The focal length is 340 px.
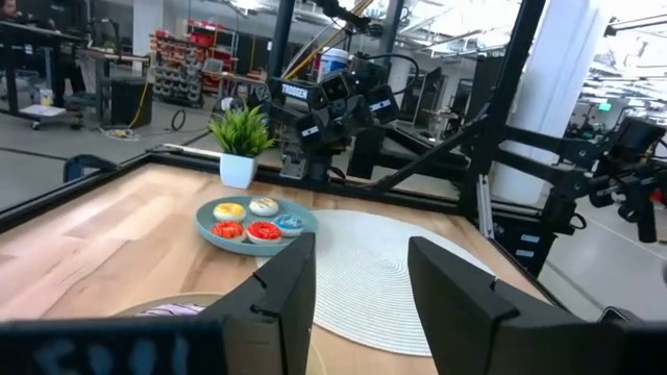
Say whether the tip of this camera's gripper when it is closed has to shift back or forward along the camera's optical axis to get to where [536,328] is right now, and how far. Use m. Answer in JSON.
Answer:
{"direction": "back", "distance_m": 0.057}

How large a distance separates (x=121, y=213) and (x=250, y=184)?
24.8 cm

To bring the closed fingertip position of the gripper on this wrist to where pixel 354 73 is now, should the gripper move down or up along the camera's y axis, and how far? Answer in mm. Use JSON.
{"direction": "up", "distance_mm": 214}

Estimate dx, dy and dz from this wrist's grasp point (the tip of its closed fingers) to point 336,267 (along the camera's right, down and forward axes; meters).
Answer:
(-0.010, 0.069, 0.281)

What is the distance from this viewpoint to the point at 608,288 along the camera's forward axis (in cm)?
212.7

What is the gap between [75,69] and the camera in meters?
3.378

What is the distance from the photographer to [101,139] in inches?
110.57

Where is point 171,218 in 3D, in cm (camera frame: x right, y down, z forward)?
(-20.3, 3.3, 41.4)

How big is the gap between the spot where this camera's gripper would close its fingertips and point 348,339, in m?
0.218

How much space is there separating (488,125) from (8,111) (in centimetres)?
393.1

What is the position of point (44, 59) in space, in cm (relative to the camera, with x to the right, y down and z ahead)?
(-278.2, -125.1, 318.0)

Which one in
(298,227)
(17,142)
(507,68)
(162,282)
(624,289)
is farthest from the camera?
(17,142)

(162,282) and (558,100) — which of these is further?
(558,100)

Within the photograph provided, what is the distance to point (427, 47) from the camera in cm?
362.9

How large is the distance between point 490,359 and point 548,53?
3.361m

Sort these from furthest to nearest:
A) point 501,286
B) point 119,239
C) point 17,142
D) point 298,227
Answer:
point 17,142, point 298,227, point 119,239, point 501,286

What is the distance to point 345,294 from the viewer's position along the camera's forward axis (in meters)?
0.349

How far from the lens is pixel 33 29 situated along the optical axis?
9.953 feet

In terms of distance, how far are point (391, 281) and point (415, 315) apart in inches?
2.05

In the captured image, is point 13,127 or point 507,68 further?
point 13,127

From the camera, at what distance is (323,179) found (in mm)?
677

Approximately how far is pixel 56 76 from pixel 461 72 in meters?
4.048

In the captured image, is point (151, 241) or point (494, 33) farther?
point (494, 33)

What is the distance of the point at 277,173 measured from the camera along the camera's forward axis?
0.661 m

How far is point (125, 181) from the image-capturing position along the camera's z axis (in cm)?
47.1

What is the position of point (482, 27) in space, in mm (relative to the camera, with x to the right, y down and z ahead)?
(1499, -1685, 3446)

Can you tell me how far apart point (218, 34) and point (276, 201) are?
396.2cm
